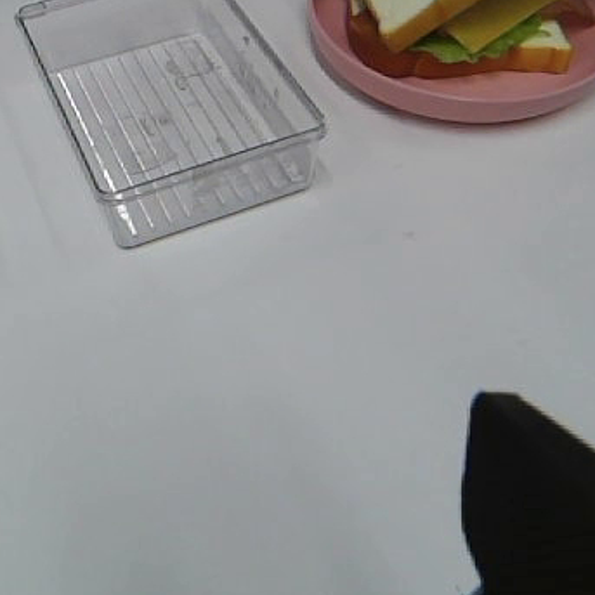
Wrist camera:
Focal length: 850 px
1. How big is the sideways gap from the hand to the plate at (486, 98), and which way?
16.6 cm to the right
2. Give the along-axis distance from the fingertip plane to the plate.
around 40.7 cm
